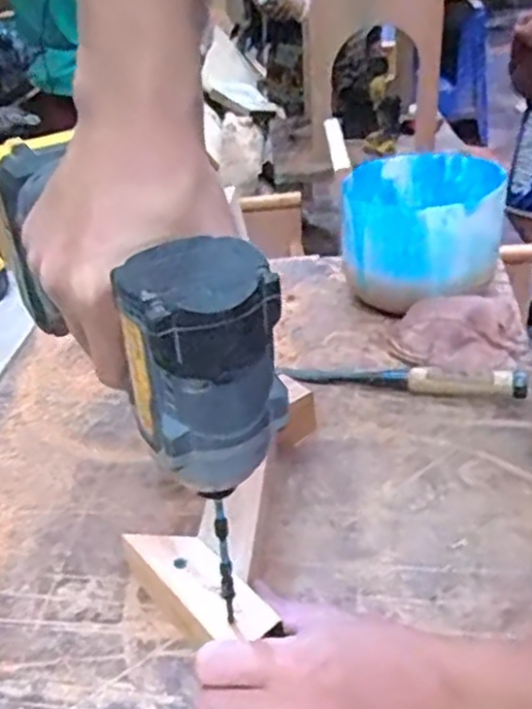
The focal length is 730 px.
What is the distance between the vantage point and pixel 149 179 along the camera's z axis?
0.304 metres

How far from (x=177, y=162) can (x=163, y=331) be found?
0.089 metres

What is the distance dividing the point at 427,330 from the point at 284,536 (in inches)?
10.33

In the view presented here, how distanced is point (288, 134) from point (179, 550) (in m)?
2.493

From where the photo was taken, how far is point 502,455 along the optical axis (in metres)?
0.565

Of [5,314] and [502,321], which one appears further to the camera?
[5,314]

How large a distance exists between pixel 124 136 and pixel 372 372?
40.8 cm

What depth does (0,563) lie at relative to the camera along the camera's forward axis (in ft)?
1.644

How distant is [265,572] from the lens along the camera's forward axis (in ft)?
1.579

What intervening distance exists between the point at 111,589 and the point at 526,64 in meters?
1.848

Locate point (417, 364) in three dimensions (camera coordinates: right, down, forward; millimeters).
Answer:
(135, 10, 667)

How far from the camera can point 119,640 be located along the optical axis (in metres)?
0.444

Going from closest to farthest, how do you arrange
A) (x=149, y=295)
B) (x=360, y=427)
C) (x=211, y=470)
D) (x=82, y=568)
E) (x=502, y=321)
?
(x=149, y=295), (x=211, y=470), (x=82, y=568), (x=360, y=427), (x=502, y=321)

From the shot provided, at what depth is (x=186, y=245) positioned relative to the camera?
292 millimetres

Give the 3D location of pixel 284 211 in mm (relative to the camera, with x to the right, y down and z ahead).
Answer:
(53, -417, 2151)

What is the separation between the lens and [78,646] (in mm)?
440

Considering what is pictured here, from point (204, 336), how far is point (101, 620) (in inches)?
10.94

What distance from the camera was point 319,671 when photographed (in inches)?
13.84

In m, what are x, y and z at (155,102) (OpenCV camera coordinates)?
(-0.046, -0.104, 0.302)

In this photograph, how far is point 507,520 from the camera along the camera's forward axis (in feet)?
1.667

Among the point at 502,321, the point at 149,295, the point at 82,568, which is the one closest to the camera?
the point at 149,295

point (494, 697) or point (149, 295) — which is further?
point (494, 697)
